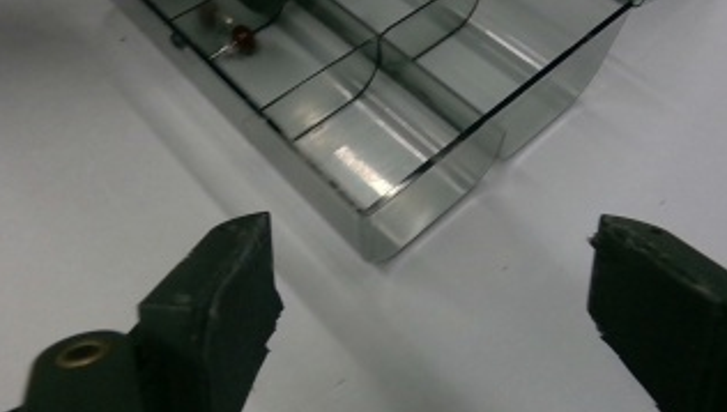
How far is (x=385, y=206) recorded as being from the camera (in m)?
0.129

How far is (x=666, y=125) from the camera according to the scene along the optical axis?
194 mm

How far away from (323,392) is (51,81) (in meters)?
0.172

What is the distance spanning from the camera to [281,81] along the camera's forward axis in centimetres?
21.0

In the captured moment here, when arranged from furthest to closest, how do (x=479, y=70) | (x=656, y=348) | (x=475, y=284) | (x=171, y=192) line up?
(x=479, y=70) > (x=171, y=192) > (x=475, y=284) > (x=656, y=348)

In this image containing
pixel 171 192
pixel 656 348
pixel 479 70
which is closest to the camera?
pixel 656 348

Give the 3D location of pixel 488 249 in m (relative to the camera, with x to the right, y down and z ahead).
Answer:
(0.043, 0.015, 0.170)

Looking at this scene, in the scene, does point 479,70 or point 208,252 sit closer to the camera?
point 208,252

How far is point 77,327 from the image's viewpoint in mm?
162

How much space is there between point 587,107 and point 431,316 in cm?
11.1

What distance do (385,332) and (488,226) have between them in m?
0.053

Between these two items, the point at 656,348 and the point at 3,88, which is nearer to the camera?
the point at 656,348

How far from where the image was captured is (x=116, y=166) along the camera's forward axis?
193 millimetres

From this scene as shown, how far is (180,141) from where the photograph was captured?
7.79 inches

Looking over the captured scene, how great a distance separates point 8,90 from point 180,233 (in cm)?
10.6

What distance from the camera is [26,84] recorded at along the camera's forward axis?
0.705 ft

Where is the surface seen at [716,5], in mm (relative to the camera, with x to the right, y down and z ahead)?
(167, -95, 228)

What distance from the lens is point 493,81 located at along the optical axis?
0.677 ft

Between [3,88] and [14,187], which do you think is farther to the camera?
[3,88]

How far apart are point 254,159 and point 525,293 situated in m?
0.110

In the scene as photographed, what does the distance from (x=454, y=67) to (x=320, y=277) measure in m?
0.107

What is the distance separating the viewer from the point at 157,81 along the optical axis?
213mm

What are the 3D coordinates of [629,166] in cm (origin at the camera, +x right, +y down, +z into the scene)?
(10.1, -1.5, 18.5)
